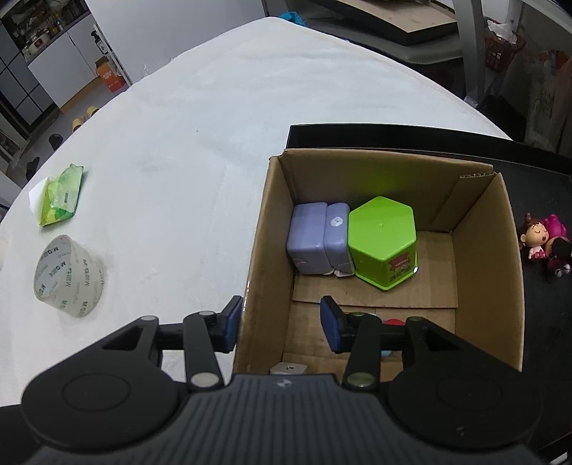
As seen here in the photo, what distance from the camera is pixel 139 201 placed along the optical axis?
29.6cm

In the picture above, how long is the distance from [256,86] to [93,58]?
2434 millimetres

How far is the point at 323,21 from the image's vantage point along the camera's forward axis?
0.51m

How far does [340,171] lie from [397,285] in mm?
102

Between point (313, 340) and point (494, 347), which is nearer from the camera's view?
point (494, 347)

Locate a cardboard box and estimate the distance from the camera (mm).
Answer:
[479, 250], 147 mm

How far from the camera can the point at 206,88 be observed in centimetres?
38.2

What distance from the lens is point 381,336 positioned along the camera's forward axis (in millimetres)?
89

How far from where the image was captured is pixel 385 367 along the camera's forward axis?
0.545 feet

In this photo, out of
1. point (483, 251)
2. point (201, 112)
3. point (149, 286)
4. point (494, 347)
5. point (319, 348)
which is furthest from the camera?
point (201, 112)

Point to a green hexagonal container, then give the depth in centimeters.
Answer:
(383,240), 16.0 centimeters

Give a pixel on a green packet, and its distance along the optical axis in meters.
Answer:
[63, 195], 0.312 meters

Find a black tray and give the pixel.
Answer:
(536, 322)

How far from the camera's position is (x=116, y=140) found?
37.8 cm

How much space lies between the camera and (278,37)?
424 mm

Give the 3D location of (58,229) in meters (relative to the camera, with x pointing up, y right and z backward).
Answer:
(0.015, -0.370, -0.320)

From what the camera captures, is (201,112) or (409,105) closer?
(409,105)

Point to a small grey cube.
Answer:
[289,368]

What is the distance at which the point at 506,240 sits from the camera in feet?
0.37

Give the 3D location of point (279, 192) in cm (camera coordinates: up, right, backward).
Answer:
(2.9, -0.2, -16.8)

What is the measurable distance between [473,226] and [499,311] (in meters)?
0.07

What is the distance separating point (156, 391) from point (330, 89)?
375mm
